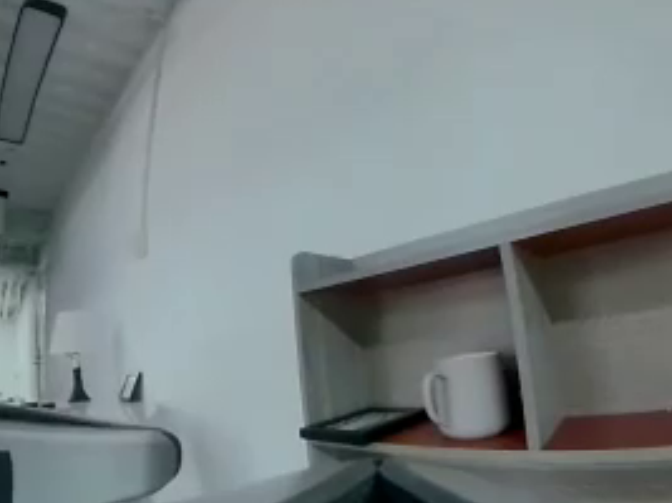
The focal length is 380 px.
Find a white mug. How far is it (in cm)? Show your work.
Position in the image: (461, 393)
Opposite edges: (424, 396), (504, 396)
Apparent size = 504 − 424 = 80 px
Actual size ≈ 9.0 cm
Depth = focal length × actual size / apparent size = 380 × 9.0 / 80 = 42.8 cm
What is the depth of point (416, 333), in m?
0.568
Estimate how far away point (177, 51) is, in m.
1.352
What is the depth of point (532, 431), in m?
0.332
